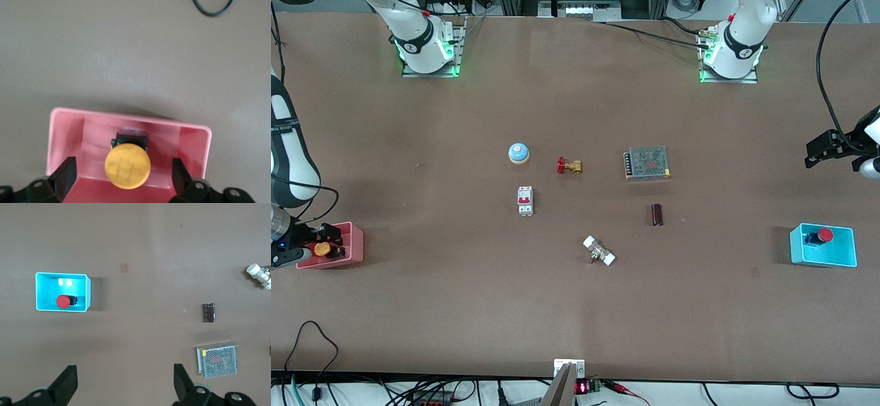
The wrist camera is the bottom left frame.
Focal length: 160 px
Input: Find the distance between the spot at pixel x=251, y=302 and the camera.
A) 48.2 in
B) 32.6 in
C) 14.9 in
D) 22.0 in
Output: D) 22.0 in
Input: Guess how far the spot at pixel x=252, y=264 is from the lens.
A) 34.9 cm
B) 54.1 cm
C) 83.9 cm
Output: B) 54.1 cm
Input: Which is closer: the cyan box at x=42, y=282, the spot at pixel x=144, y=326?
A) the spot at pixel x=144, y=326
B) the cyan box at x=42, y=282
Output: B) the cyan box at x=42, y=282
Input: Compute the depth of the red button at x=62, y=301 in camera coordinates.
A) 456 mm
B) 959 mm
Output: A) 456 mm
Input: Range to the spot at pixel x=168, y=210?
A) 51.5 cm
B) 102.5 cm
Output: A) 51.5 cm
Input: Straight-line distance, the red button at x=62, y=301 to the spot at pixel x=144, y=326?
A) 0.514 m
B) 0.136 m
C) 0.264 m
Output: C) 0.264 m
